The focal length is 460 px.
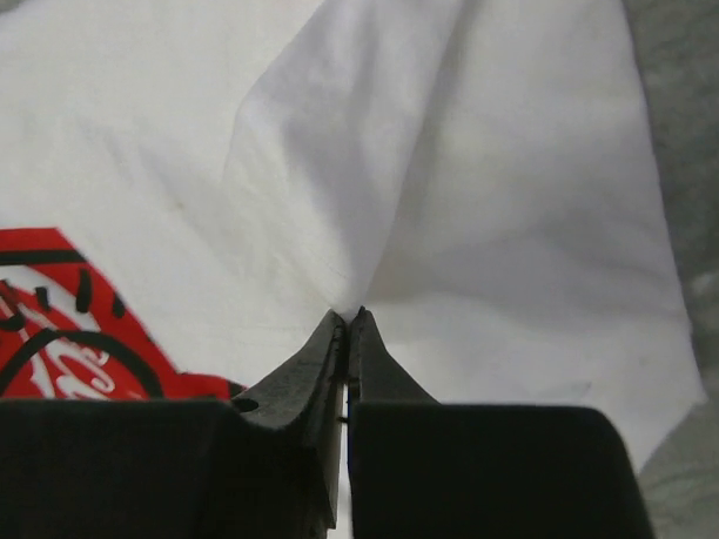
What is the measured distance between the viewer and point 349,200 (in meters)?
0.150

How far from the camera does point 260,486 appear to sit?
0.148 feet

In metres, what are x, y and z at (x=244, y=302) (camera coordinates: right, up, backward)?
(-0.048, -0.014, -0.196)

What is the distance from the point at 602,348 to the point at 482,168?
80 millimetres

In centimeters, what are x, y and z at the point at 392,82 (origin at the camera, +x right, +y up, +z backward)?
(1.1, 5.9, -14.5)

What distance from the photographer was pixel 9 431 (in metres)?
0.033

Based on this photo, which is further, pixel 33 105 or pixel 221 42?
pixel 33 105

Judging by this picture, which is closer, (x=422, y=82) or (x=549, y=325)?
(x=422, y=82)

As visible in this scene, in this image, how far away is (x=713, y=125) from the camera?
0.134 metres

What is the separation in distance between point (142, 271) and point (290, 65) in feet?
0.371

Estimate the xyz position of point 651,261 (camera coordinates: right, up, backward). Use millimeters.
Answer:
(98, 3, -151)

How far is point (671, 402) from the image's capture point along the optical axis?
0.550ft

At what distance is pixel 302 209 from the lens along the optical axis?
147mm

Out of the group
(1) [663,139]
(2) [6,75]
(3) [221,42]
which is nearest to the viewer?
(1) [663,139]

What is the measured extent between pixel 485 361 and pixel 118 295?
162 mm

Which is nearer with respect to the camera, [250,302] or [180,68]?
[180,68]

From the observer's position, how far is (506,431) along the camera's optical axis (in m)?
0.032

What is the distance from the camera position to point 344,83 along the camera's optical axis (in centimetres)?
14.4

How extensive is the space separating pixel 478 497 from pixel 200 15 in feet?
0.570

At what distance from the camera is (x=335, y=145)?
0.148 m

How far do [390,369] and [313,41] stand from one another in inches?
4.15

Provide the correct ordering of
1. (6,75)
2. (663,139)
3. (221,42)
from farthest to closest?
(6,75) > (221,42) > (663,139)

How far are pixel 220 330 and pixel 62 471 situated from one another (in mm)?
178
